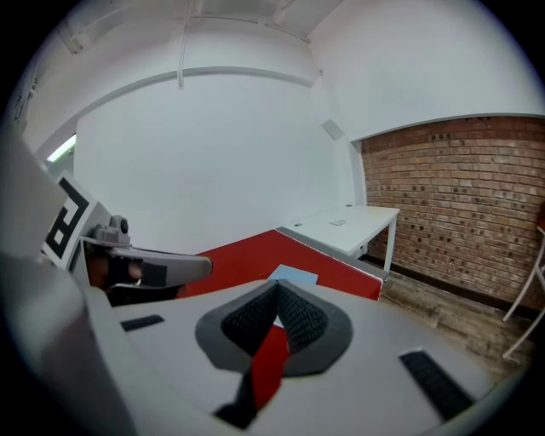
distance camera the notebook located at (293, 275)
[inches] Roughly 17.1 inches
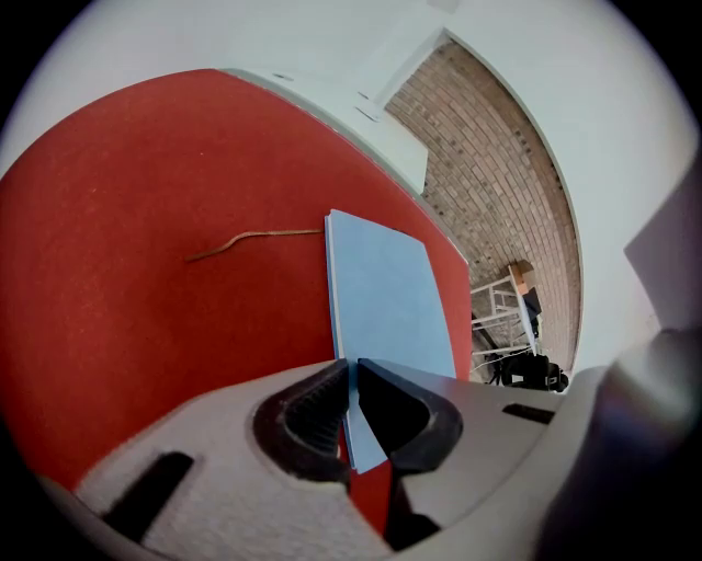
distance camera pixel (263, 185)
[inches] Roughly 5.1 inches
